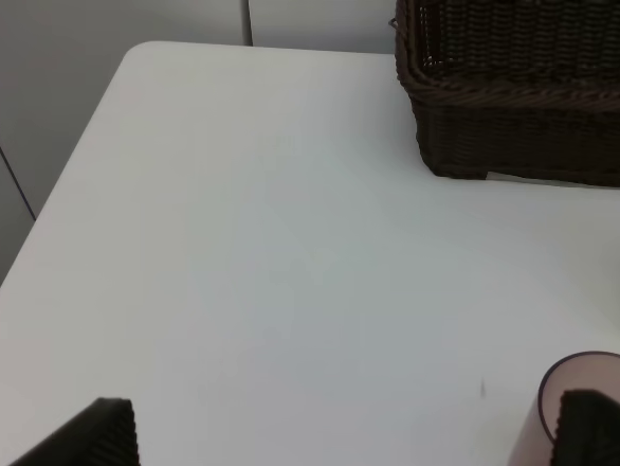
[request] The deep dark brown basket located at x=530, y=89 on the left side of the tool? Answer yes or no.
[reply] No
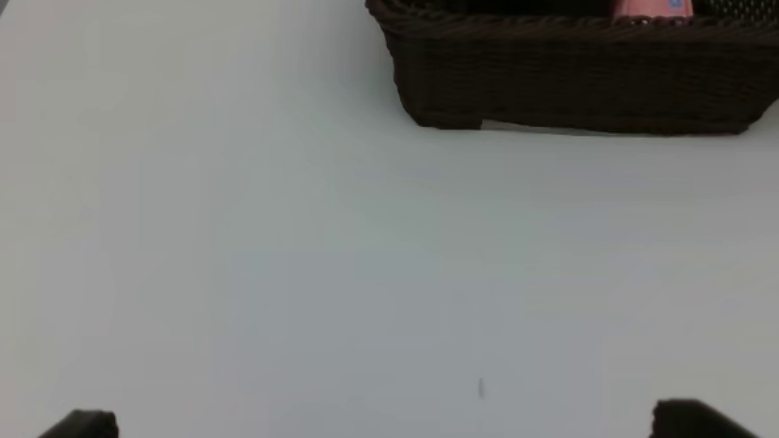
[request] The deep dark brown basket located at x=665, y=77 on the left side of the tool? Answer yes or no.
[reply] No
